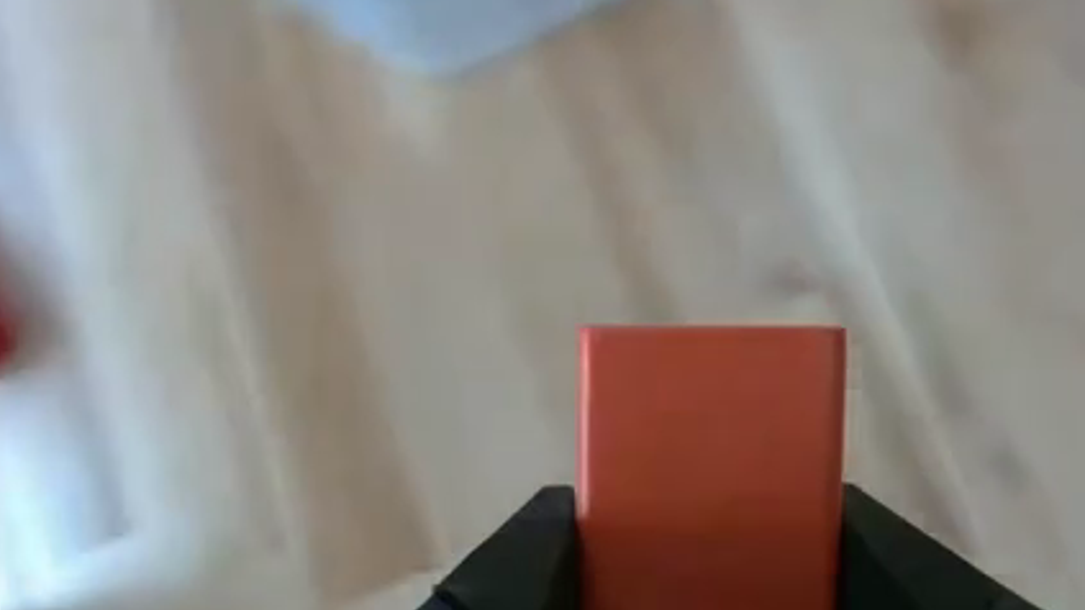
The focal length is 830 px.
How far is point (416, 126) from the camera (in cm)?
23.6
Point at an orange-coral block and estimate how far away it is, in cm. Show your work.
Location: (711, 508)
Endpoints: (583, 583), (834, 583)
Size in pixels = 834 - 583 = 251 px
True size ≈ 2.7 cm
Distance from the camera = focal length × true size / size in pixels = 830 × 2.7 / 251 = 8.9 cm
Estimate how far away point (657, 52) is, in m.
0.221
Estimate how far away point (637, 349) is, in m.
0.088
